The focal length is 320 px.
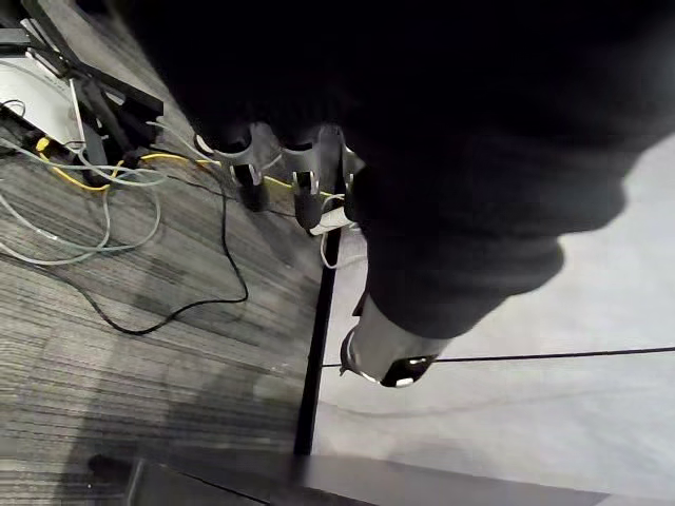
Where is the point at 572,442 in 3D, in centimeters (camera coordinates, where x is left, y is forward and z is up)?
(-33.5, 46.7, -26.2)

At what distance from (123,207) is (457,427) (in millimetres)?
718

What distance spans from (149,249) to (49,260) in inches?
5.68

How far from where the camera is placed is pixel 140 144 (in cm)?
60.0

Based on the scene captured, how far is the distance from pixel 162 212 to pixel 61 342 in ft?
0.91

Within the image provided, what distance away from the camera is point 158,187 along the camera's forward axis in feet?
2.06

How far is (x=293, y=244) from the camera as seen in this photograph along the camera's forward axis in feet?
2.88

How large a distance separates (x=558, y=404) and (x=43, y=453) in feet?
2.46

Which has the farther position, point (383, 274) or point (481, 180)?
point (383, 274)

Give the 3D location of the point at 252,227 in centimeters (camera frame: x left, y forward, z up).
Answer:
(23.5, 79.1, 9.6)

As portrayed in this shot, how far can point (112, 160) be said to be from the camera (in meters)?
0.56

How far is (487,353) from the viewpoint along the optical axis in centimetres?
58.8

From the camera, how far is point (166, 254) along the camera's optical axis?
0.61 metres

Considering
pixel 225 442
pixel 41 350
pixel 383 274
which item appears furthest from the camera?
pixel 225 442

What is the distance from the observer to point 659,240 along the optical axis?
1.648 feet

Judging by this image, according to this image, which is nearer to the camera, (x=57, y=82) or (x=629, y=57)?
(x=629, y=57)

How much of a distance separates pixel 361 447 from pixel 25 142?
79.7cm

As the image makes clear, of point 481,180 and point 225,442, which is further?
point 225,442

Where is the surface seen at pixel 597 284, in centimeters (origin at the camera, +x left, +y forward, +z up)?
(-42.2, 52.9, -3.1)

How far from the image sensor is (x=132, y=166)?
0.59 metres

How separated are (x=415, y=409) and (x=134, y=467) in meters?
0.47

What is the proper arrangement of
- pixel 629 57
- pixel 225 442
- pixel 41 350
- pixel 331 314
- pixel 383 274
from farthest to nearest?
1. pixel 331 314
2. pixel 225 442
3. pixel 41 350
4. pixel 383 274
5. pixel 629 57

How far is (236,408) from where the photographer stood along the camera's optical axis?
25.74 inches
